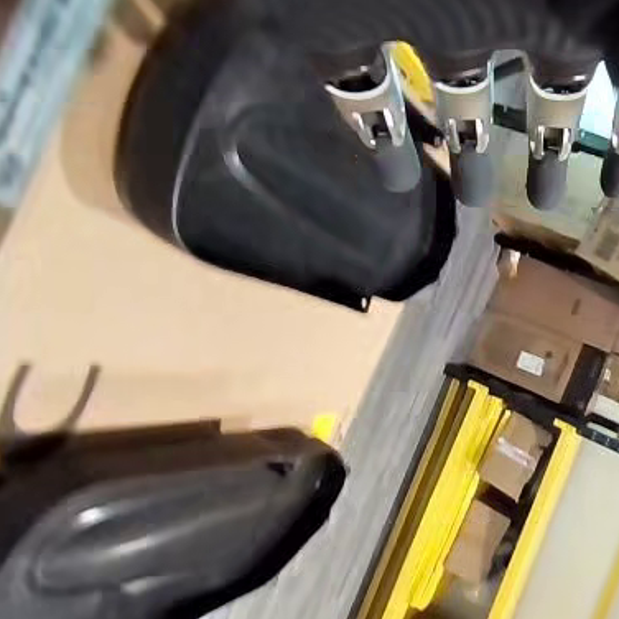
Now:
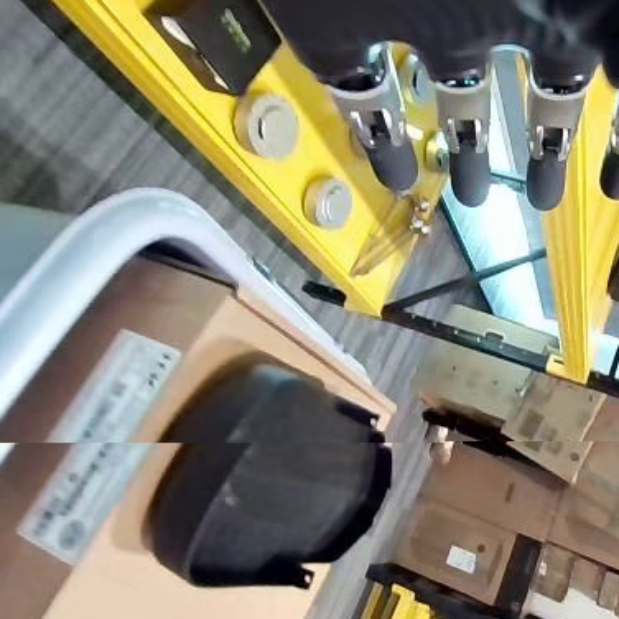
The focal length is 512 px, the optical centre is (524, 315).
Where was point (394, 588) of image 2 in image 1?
[470, 383]
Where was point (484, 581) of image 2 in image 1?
[551, 383]
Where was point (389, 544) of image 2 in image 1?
[463, 347]
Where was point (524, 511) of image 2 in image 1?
[590, 323]
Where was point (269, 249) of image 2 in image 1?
hidden
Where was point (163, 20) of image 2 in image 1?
out of view
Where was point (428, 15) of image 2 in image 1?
on the gripper
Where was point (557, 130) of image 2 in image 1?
on the gripper
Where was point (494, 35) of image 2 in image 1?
on the gripper
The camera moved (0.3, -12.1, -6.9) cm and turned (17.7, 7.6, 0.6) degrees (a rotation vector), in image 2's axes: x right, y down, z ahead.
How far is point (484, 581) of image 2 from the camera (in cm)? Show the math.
In image 1: (551, 383)
Lens distortion: small
Without the rotation = (551, 383) rotated by (-17.7, -7.6, -0.6) degrees = (483, 557)
Parallax in y = 557 - 581 = -24 px
Pixels from centre = 557 - 315 = 242 px
Depth = (focal length * move down - pixels from centre * move ahead) / parallax = (512 * (-12.1) - 242 * (-6.9)) / (-24) = (-6195.2 - (-1669.8)) / (-24) = -4525.4 / (-24) = 188.6 cm
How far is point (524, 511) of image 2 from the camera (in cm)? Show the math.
In image 1: (590, 323)
Lens distortion: small
Without the rotation = (590, 323) rotated by (-17.7, -7.6, -0.6) degrees = (524, 486)
Parallax in y = 486 - 511 = -25 px
Pixels from centre = 486 - 315 = 171 px
Depth = (focal length * move down - pixels from centre * move ahead) / parallax = (512 * (-12.1) - 171 * (-6.9)) / (-25) = (-6195.2 - (-1179.9)) / (-25) = -5015.3 / (-25) = 200.6 cm
